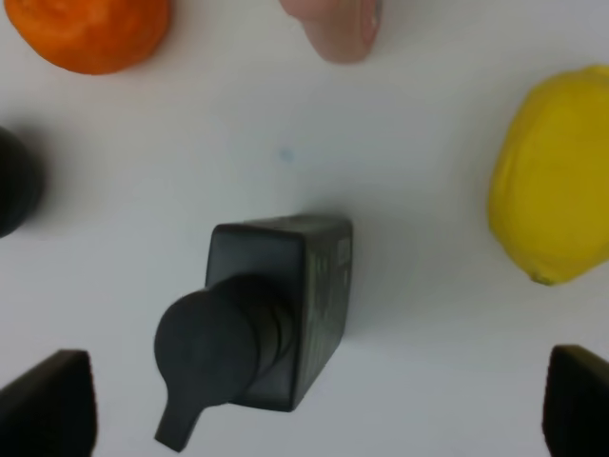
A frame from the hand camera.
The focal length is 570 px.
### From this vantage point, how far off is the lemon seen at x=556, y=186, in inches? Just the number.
8.8

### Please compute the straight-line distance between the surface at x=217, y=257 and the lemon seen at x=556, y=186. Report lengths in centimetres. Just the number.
13.2

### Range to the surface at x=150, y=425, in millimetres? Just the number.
319

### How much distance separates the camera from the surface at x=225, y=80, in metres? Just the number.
0.305

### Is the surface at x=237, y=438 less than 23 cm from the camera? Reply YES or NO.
NO

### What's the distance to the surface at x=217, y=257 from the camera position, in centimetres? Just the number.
19.6

